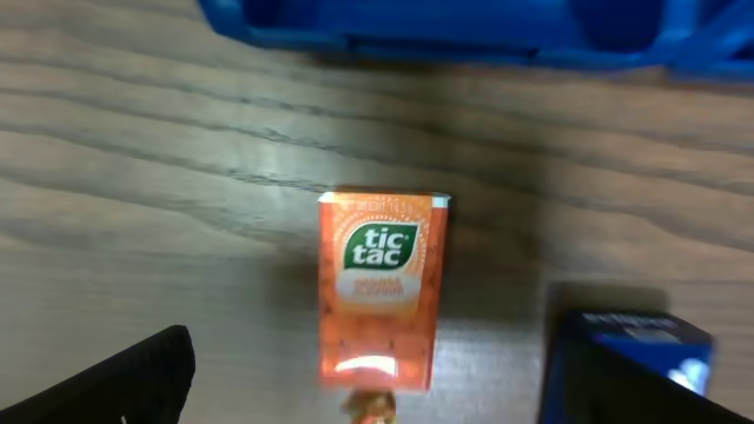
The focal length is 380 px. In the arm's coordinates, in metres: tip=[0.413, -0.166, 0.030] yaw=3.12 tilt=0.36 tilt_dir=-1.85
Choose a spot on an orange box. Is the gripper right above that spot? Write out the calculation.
Orange box: at (383, 227)
Going straight down, the gripper lands at: (367, 318)
Offset right in the picture ≈ 0.004 m
Offset up in the picture ≈ 0.029 m
Picture right, in the arm's axes = (cos(yaw), sin(yaw)) = (cos(3.12), sin(3.12)) = (-1.000, 0.022)
Picture up, in the arm's axes = (-sin(yaw), cos(yaw)) = (-0.022, -1.000)
Move = offset right * picture right + offset up * picture up = 0.004 * (-1.000, 0.022) + 0.029 * (-0.022, -1.000) = (-0.005, -0.029) m
Target = tip + move = (0.413, -0.166) + (-0.005, -0.029) = (0.408, -0.195) m
Distance to move = sqrt((-0.005)^2 + (-0.029)^2) = 0.029 m
Lined up (within 0.02 m)? 0.029 >= 0.02, so no
